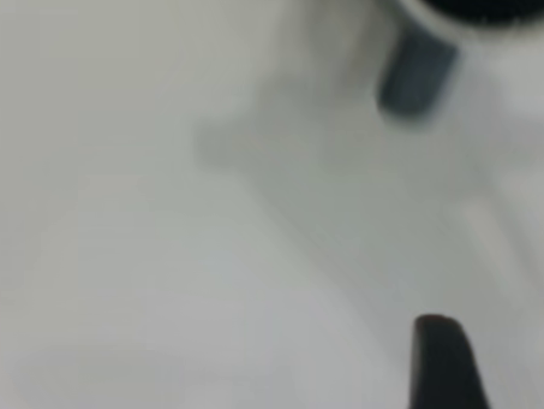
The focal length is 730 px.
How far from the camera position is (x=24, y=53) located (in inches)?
13.74

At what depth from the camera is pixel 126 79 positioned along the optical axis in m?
0.348

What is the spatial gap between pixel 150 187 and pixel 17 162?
2.54 inches

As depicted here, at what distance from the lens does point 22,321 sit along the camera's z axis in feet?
1.307

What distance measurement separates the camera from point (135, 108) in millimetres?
353

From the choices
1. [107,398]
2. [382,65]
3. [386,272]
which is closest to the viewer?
[382,65]

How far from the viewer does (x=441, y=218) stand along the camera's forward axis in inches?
14.09

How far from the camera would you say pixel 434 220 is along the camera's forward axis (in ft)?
1.177

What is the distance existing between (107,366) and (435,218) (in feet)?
0.630

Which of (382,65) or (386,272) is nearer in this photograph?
(382,65)

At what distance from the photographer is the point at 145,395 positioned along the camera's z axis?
0.408 meters

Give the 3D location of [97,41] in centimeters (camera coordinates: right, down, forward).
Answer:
(-7.9, -7.4, 34.3)

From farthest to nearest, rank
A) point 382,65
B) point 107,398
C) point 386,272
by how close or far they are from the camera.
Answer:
1. point 107,398
2. point 386,272
3. point 382,65

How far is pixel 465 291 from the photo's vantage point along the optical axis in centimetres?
37.0

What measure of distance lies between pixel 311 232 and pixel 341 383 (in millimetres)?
89

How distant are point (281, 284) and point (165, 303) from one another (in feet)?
0.203

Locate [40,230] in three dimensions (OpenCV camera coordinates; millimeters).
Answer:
(-116, 13, 379)

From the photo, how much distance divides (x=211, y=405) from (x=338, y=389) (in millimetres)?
70

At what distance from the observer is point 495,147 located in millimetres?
343

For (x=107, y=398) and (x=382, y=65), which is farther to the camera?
(x=107, y=398)

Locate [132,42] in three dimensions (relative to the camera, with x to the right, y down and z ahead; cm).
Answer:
(-6.3, -7.4, 34.2)

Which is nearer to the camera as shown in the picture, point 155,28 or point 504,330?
point 155,28

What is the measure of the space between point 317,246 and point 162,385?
4.65 inches
